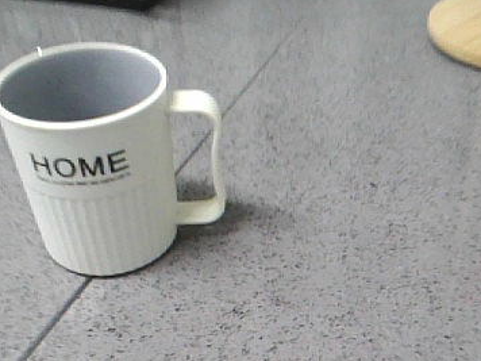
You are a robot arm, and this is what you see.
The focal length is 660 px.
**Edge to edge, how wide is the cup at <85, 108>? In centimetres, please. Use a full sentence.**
The cup at <85, 108> is roughly 9.9 cm across.

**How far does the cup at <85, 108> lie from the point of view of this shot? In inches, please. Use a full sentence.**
The distance from the camera to the cup at <85, 108> is 13.8 in.

